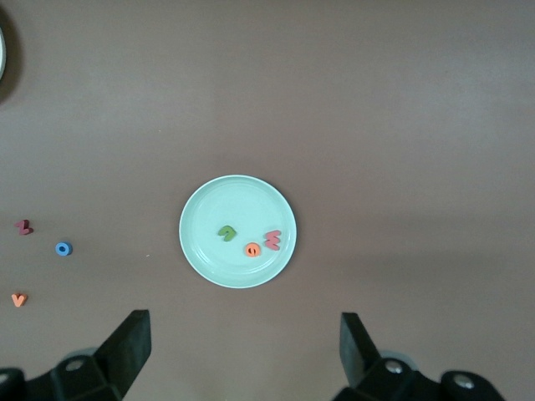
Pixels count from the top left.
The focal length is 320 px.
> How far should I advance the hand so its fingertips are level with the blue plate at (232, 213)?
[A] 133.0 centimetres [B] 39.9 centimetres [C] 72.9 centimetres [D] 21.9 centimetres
B
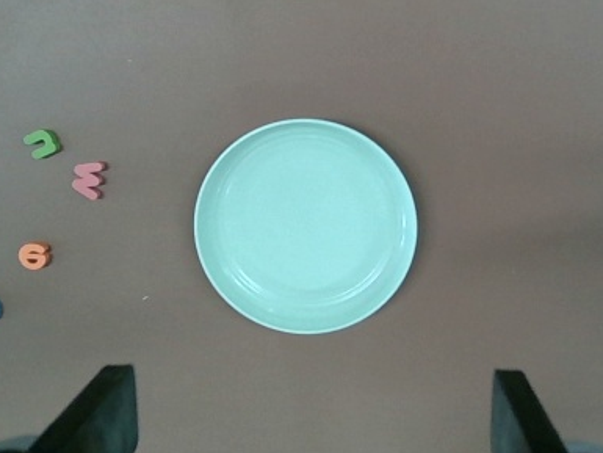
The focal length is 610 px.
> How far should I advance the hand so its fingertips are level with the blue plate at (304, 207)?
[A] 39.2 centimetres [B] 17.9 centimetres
A
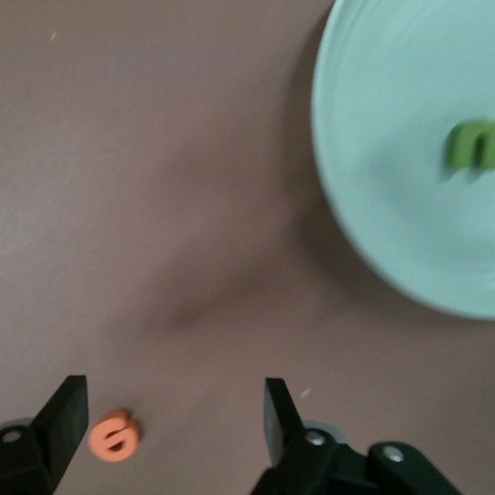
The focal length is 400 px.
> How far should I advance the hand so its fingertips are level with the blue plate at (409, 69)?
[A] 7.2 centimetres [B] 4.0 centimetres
B
